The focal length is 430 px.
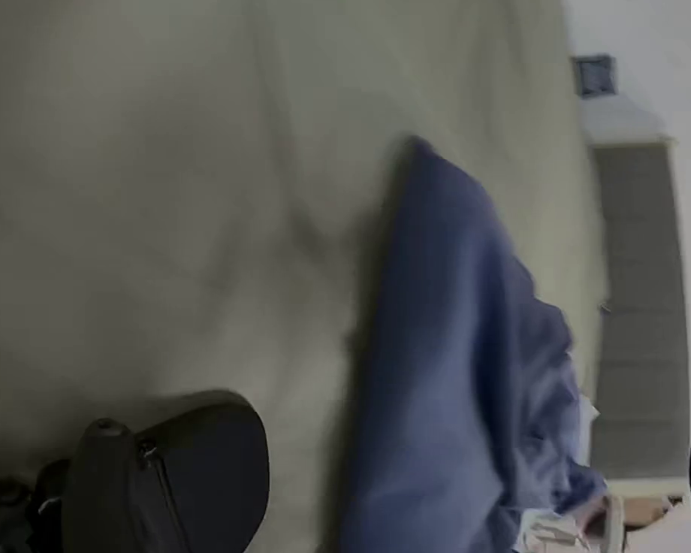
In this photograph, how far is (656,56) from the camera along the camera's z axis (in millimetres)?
916

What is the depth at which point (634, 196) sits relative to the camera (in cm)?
111.1

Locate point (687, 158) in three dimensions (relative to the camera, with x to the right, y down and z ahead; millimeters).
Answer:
(1310, -438, 1229)

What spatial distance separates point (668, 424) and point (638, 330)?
278 mm

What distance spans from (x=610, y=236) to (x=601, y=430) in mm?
586

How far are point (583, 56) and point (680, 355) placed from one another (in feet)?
3.132

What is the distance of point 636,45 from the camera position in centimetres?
91.6

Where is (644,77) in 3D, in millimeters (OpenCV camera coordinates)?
(922, -629, 1004)

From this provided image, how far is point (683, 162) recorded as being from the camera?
126.1cm

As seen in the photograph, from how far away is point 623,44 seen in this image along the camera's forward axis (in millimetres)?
936

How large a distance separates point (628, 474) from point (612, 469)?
43mm

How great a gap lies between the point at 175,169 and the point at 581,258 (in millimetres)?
841

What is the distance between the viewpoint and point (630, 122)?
1.198m

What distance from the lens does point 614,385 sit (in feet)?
3.102

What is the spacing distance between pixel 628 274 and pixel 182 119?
126.9 centimetres

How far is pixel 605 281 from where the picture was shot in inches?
41.36

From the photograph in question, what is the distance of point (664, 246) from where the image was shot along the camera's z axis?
1.003m

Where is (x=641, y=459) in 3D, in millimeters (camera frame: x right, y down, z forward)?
(692, 502, 839)
